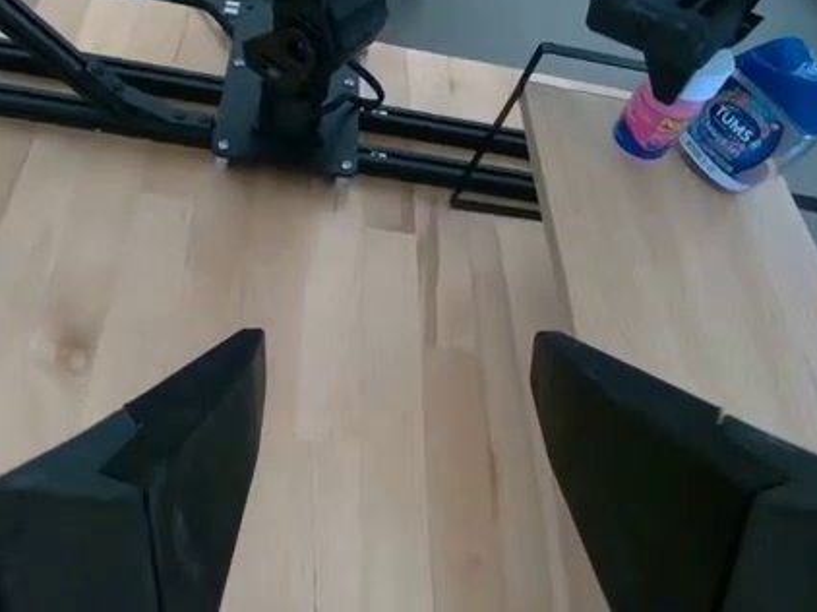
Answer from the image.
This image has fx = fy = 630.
fingertip-to-white cap distance: 341mm
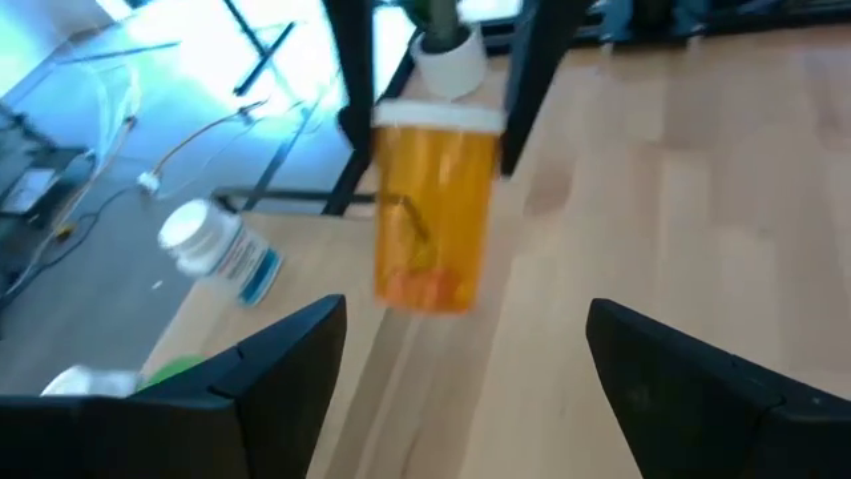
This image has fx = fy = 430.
fingertip-to-white bottle @ 222,253 distance: 251mm
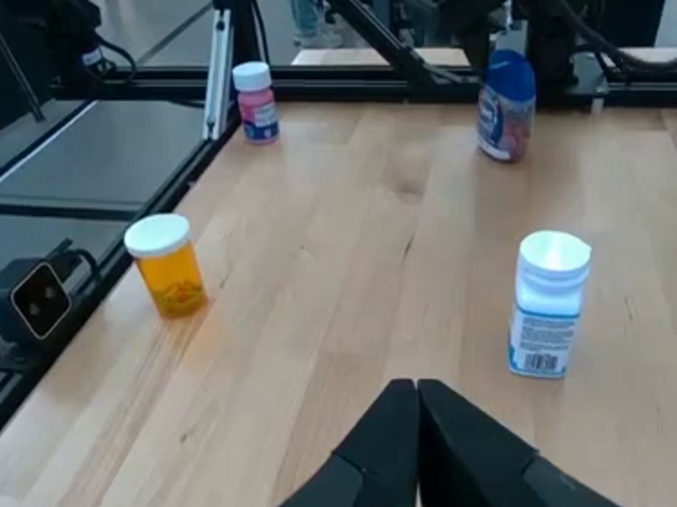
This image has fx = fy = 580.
fingertip-to-round white bottle cap @ 156,237 distance: 341mm
